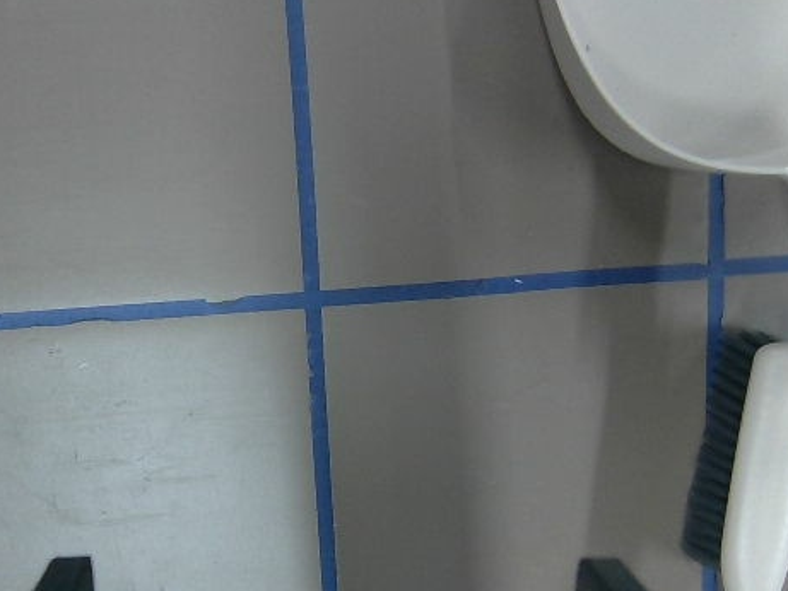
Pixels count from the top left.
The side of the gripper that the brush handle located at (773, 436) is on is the right.
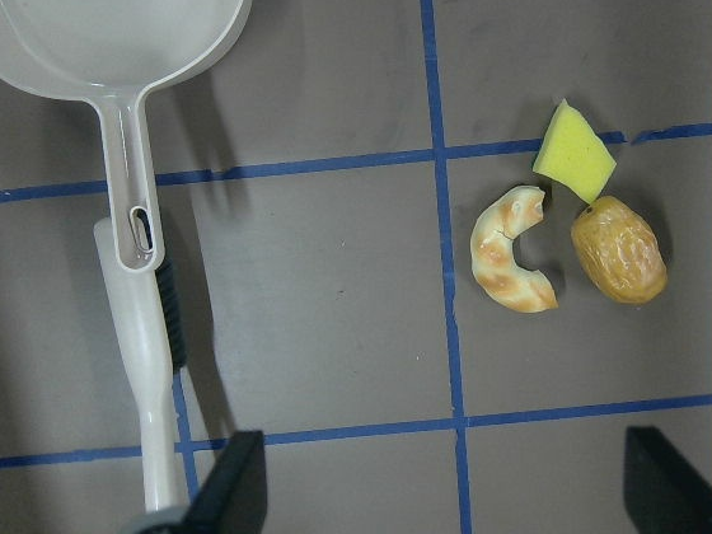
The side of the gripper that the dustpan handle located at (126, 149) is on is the left.
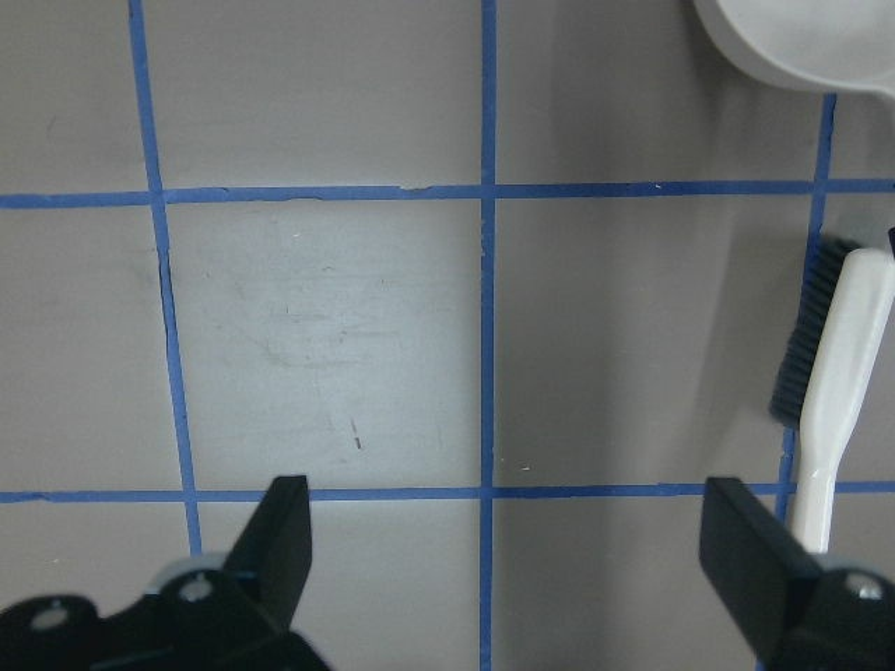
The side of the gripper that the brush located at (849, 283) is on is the right.
